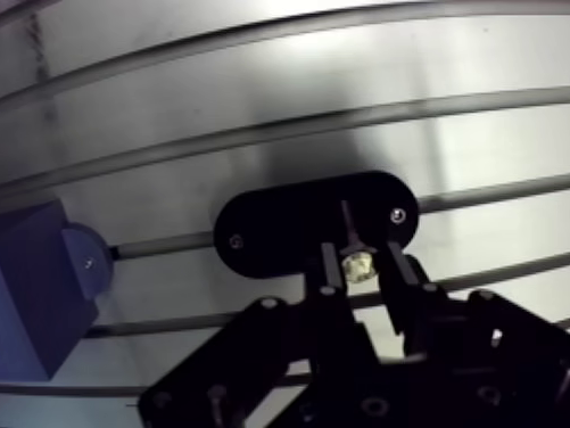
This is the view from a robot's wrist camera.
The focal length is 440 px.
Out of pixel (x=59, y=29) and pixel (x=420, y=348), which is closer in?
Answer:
pixel (x=420, y=348)
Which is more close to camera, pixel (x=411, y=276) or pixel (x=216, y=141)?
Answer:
pixel (x=411, y=276)
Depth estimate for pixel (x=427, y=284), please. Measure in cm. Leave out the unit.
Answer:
14.2
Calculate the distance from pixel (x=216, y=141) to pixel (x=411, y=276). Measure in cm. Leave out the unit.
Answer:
12.2
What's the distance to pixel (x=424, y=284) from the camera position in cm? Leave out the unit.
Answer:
14.3
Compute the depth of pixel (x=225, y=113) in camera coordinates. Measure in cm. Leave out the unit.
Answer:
20.9
